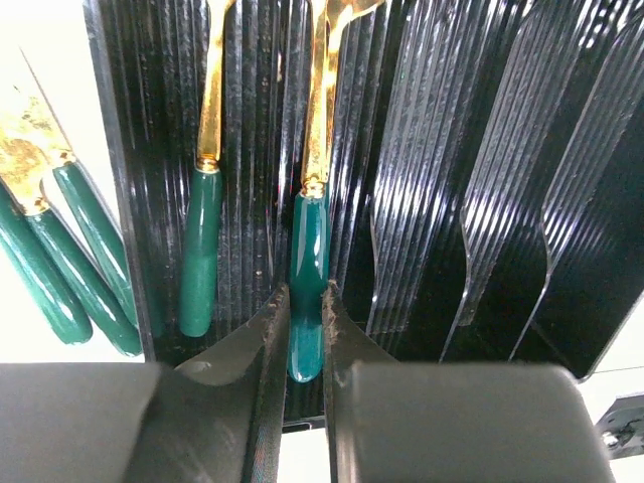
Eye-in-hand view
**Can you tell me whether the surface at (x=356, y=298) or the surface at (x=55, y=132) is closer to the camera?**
the surface at (x=55, y=132)

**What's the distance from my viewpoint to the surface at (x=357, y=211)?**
17.5 cm

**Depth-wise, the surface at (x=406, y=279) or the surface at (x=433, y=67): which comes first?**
the surface at (x=433, y=67)

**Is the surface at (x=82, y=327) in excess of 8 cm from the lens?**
yep

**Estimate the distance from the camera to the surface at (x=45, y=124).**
13.4 cm

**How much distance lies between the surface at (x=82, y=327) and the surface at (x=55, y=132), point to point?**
8.3 cm

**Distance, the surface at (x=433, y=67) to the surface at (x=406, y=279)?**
10.1 cm

